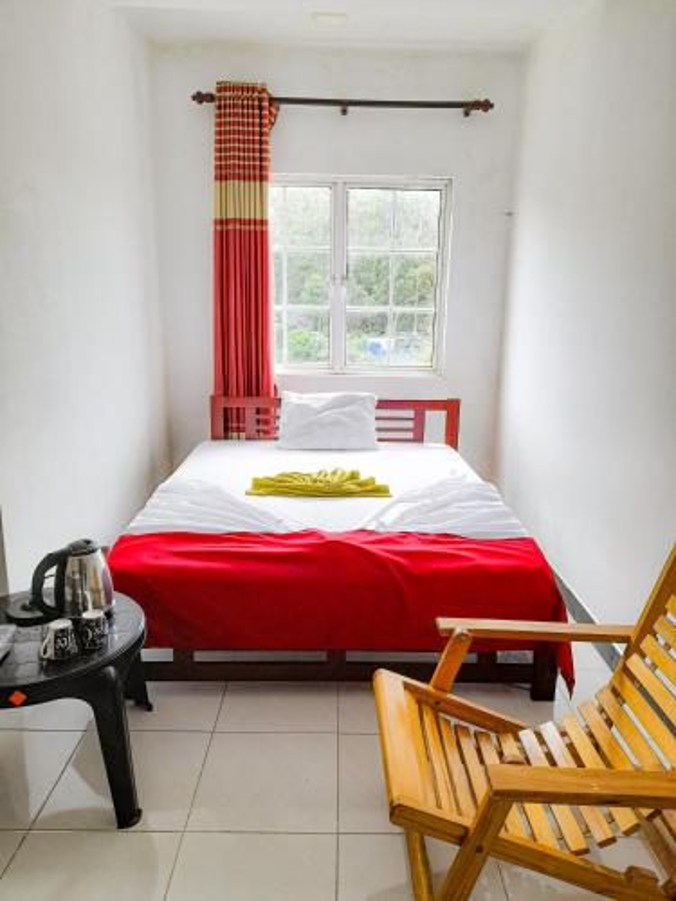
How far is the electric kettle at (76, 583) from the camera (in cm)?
179.8
